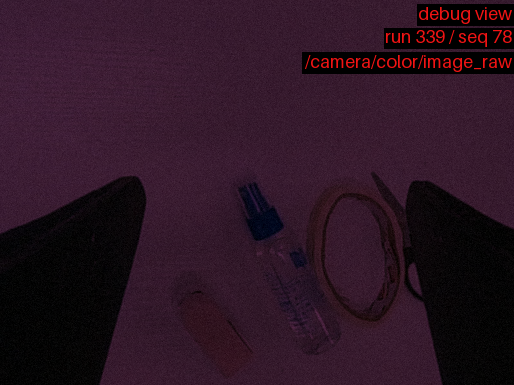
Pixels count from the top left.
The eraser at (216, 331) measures 0.9 inches across.
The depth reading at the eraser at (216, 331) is 12.5 inches.
